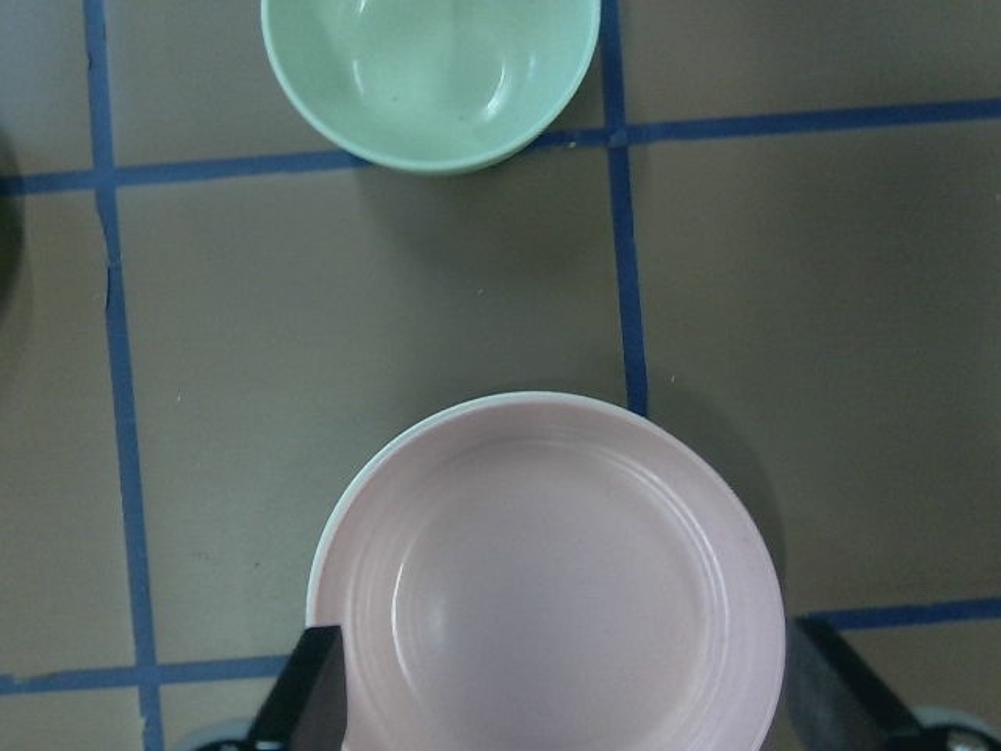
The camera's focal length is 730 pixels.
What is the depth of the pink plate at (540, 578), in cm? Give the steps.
True size ~ 19.8 cm
Edges: (312, 571), (773, 571)
Size in the image = 773 - 312 = 461 px
Depth = focal length * true size / size in the image = 730 * 19.8 / 461 = 31.4 cm
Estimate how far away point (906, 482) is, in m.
0.341
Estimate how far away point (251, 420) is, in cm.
34.5
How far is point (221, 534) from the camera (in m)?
0.344
